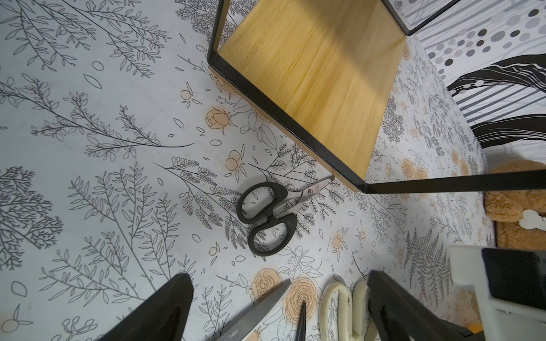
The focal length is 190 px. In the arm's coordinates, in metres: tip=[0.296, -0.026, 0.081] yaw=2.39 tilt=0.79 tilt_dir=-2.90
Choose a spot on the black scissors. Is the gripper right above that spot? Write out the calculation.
Black scissors: pixel (275, 212)
Going straight down, the gripper lands at: (233, 251)
Error right in the picture ≈ 0.038 m
Error up in the picture ≈ 0.029 m
Picture right, in the arm's axes = (cos(yaw), sin(yaw)) = (cos(2.39), sin(2.39)) = (-0.731, 0.683)
Picture up, in the arm's axes = (-sin(yaw), cos(yaw)) = (-0.683, -0.731)
Move = error right × picture right + error up × picture up = 0.038 × (-0.731, 0.683) + 0.029 × (-0.683, -0.731) = (-0.048, 0.005) m
Goal = tip + move = (0.296, -0.026) + (-0.048, 0.005) = (0.248, -0.021) m
Distance to move = √((-0.048)² + 0.005²) = 0.048 m
Lined up (within 0.02 m)? 0.048 ≥ 0.02, so no
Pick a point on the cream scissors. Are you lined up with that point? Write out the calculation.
Cream scissors: pixel (351, 330)
Going straight down, the gripper lands at: (233, 251)
Error right in the picture ≈ 0.127 m
Error up in the picture ≈ -0.085 m
Picture right, in the arm's axes = (cos(yaw), sin(yaw)) = (cos(2.39), sin(2.39)) = (-0.731, 0.683)
Picture up, in the arm's axes = (-sin(yaw), cos(yaw)) = (-0.683, -0.731)
Move = error right × picture right + error up × picture up = 0.127 × (-0.731, 0.683) + (-0.085) × (-0.683, -0.731) = (-0.035, 0.149) m
Goal = tip + move = (0.296, -0.026) + (-0.035, 0.149) = (0.261, 0.123) m
Distance to move = √((-0.035)² + 0.149²) = 0.153 m
Lined up (within 0.02 m)? 0.153 ≥ 0.02, so no
